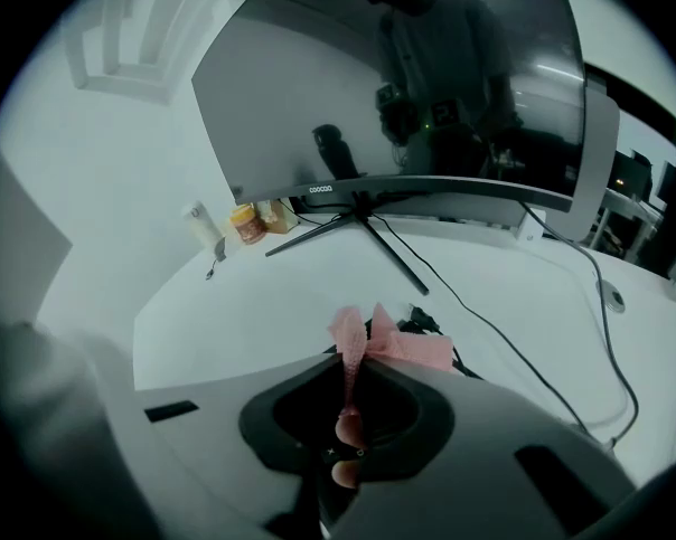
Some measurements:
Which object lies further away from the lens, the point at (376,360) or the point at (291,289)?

the point at (291,289)

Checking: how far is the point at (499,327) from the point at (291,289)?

about 27.9 centimeters

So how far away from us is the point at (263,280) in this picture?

about 30.6 centimeters

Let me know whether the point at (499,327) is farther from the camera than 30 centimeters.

no

